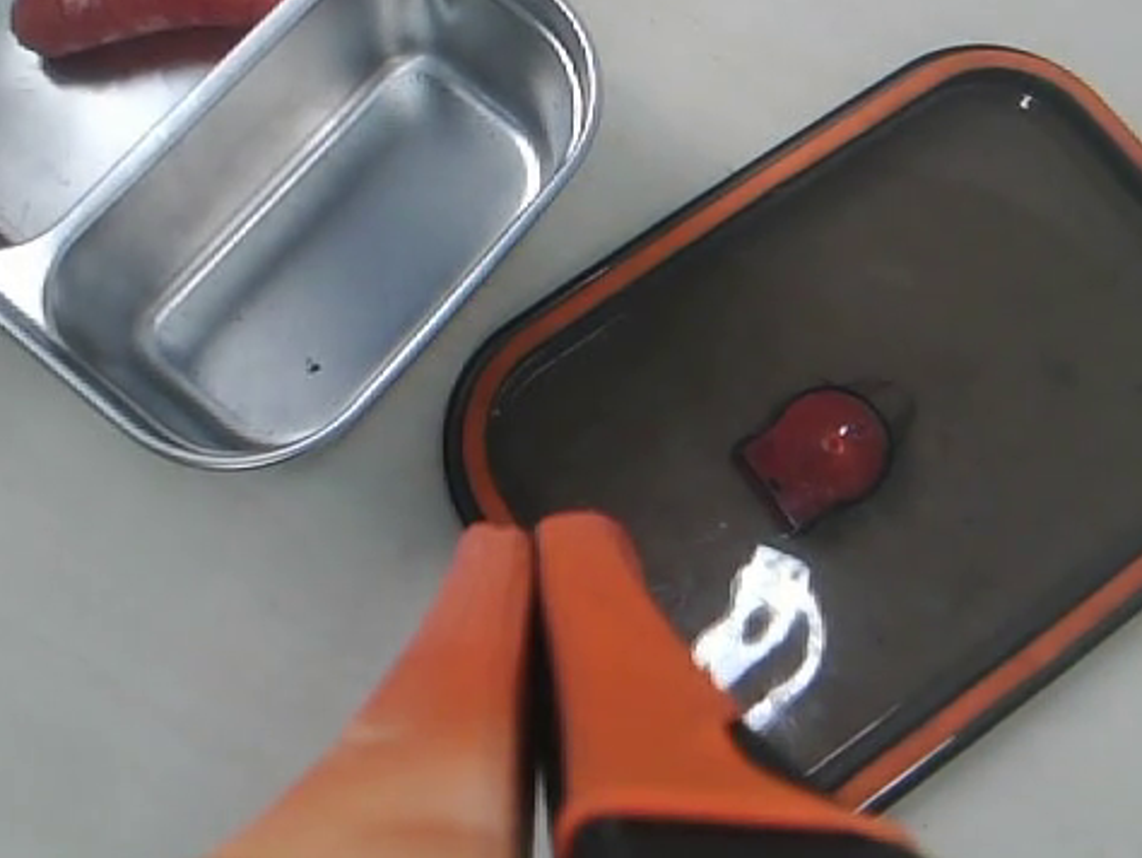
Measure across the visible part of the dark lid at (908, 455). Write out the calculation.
True span ≈ 16.2 cm
Endpoints: (702, 195), (1073, 663)
Span in pixels = √((1073 − 702)² + (663 − 195)²) = 597 px
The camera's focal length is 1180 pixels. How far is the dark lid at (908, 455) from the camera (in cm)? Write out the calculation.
Distance from the camera = focal length × true span ÷ span in pixels = 1180 × 16.2 ÷ 597 = 32.0 cm
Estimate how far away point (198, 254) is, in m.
0.35
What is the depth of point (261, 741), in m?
0.32
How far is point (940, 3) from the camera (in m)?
0.38
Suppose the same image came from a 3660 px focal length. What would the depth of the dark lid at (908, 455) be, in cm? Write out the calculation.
Distance from the camera = focal length × true span ÷ span in pixels = 3660 × 16.2 ÷ 597 = 99.3 cm
